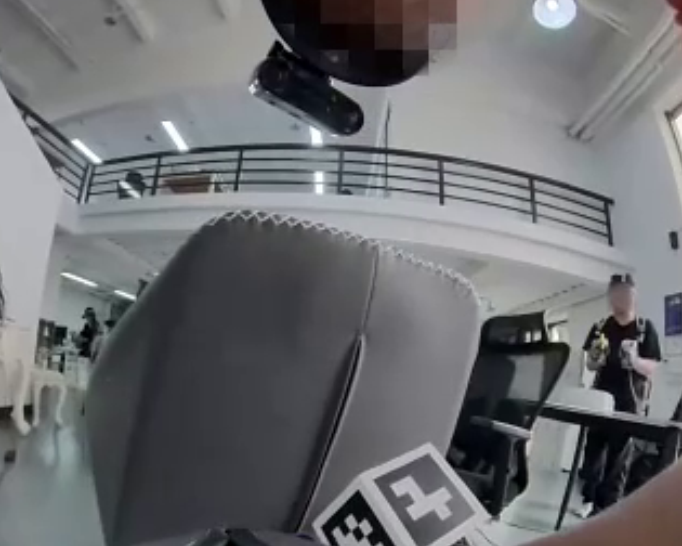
Q1. Tell me the distance between the camera and the surface at (390,544). Give it in centimetres. Tell me briefly.
A1. I'd estimate 16 centimetres.

Q2. From where this photo was taken, how far away is the surface at (178,382) (centimetres)? Tell me briefly.
A2. 21 centimetres or so.

Q3. Give me the depth of the surface at (414,180). Give it in centimetres. Tell me briefly.
A3. The camera is 467 centimetres from the surface at (414,180).

Q4. Does the camera see the surface at (96,412) from a shorter distance than the surface at (44,427)?
A4. yep

Q5. What depth does the camera see the surface at (486,120) at (centimetres)? Tell me briefly.
A5. Close to 539 centimetres.

